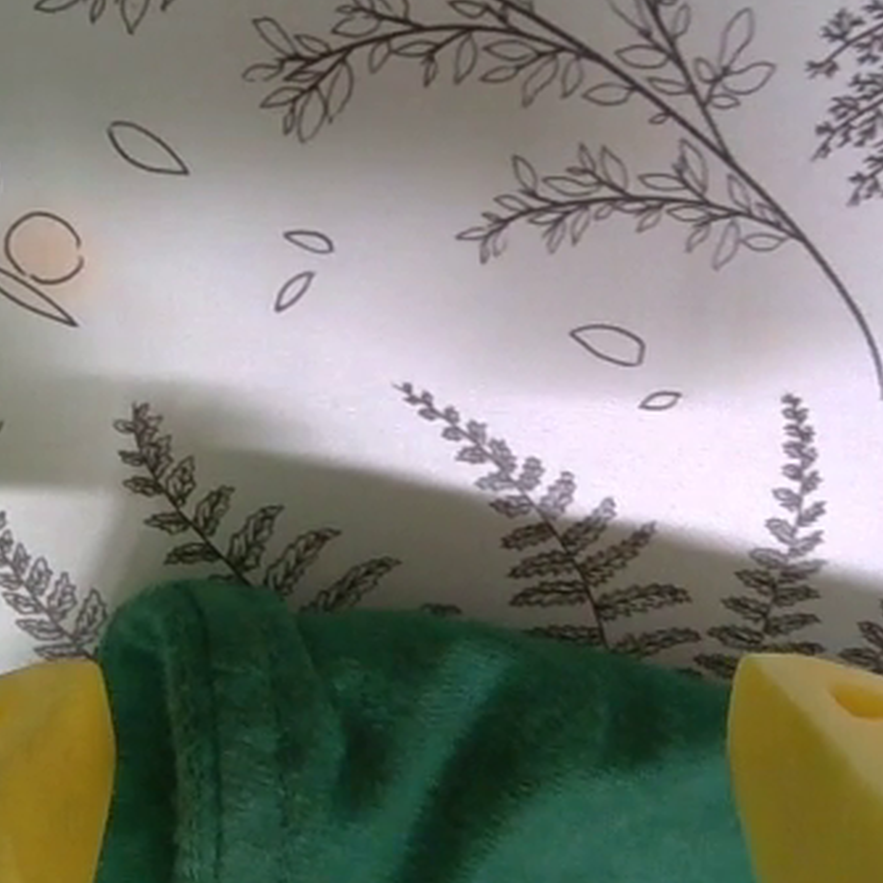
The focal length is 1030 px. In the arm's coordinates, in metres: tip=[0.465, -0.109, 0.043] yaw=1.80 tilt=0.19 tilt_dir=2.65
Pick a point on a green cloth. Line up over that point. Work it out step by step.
Green cloth: pixel (349, 786)
Spot straight below the gripper: (391, 565)
Offset right in the image ≈ -0.006 m
Offset up in the image ≈ -0.020 m
Image right, in the arm's axes = (cos(yaw), sin(yaw)) = (cos(1.80), sin(1.80)) = (-0.227, 0.974)
Image up, in the arm's axes = (-sin(yaw), cos(yaw)) = (-0.974, -0.227)
Move = offset right × image right + offset up × image up = -0.006 × (-0.227, 0.974) + (-0.020) × (-0.974, -0.227) = (0.021, -0.001) m
Goal = tip + move = (0.465, -0.109) + (0.021, -0.001) = (0.486, -0.110) m
Distance to move = √(0.021² + (-0.001)²) = 0.021 m
Lined up before the move (within 0.02 m)? 0.021 ≥ 0.02, so no
